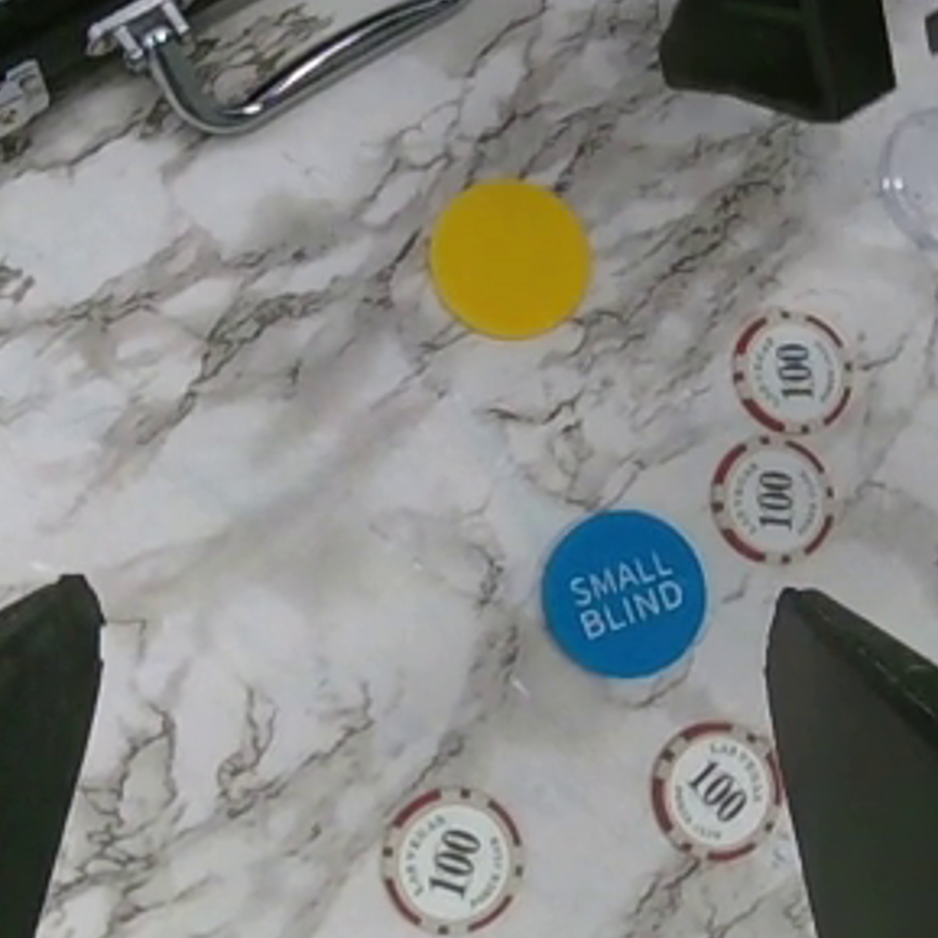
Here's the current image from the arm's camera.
Could you tell me the width of the blue disc located at (624,582)? No need to be exact.
5 cm.
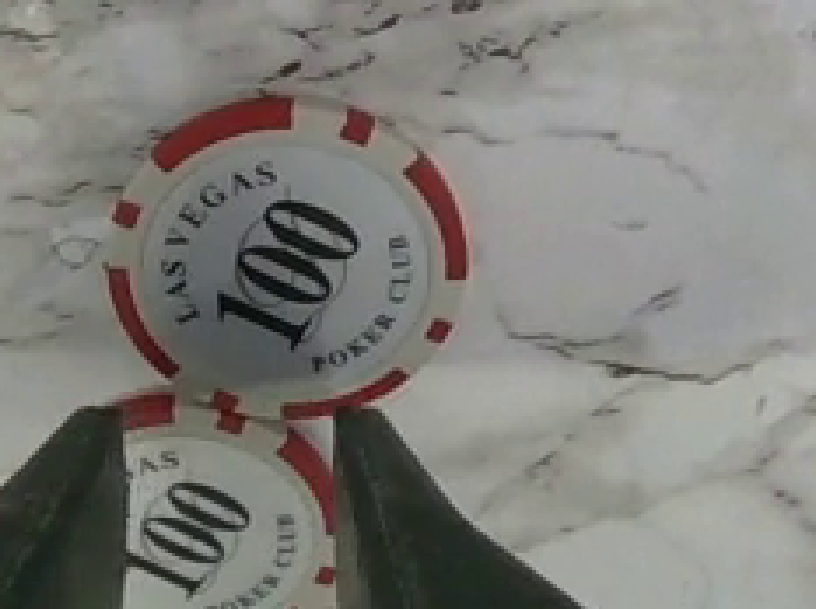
Could you tell me the width of the red-and-white chip located at (288,260)? No need to be exact.
4 cm.
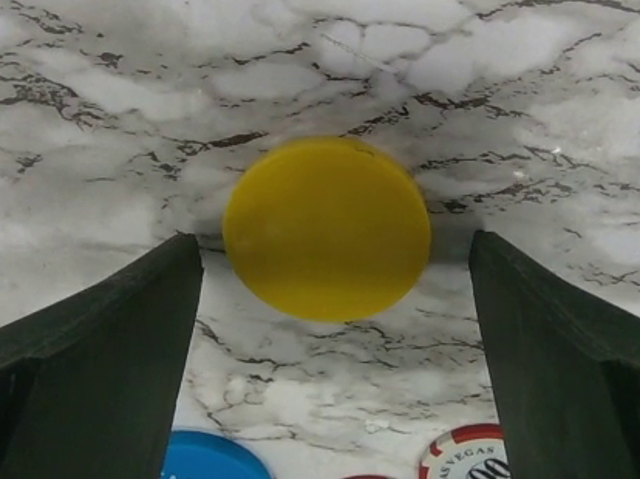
Could you tell me the width of the yellow disc? No need to be exact.
5 cm.
